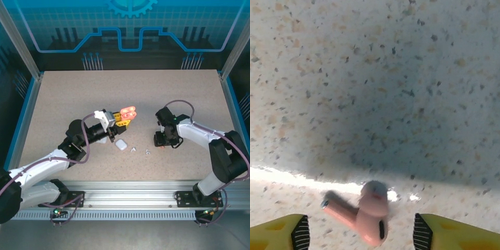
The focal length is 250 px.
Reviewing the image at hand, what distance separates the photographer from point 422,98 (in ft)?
0.34

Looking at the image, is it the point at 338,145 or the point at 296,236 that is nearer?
the point at 296,236

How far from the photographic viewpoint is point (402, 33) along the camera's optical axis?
0.10 metres

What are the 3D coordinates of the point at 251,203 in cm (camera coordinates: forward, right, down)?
(11.9, -6.2, 3.9)

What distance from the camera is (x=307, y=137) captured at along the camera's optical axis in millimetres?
109

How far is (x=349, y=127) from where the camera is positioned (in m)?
0.11

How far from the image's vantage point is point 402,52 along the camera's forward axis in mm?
99

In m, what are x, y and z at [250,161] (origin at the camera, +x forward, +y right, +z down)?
(0.113, -0.059, 0.017)

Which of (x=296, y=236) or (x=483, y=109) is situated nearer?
(x=296, y=236)

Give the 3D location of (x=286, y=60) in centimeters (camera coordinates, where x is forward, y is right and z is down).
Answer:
(10.1, -3.7, -2.7)

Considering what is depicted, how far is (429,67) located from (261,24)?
0.07 metres

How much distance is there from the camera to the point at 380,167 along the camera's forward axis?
0.368ft

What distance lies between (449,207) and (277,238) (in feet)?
0.26

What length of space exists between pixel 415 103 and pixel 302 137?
51 mm

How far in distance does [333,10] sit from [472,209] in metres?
0.10

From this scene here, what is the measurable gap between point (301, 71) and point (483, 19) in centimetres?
7.2

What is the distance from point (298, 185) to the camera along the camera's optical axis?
11.6 cm

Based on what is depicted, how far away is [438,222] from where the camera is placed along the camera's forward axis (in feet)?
0.26

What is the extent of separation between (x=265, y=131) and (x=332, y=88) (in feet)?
0.12

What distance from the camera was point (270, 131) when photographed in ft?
0.36
